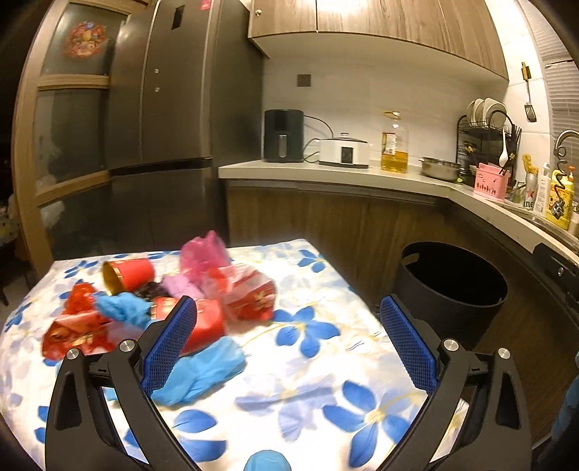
Along the camera's viewing axis, the spot at pixel (x=139, y=155) is 32.7 inches out.
The depth gap between the spot at pixel (x=240, y=358) and the farther spot at pixel (x=395, y=195) is 23.0 inches.
Along the camera's viewing axis, the spot at pixel (x=101, y=223) is 40.1 inches out.
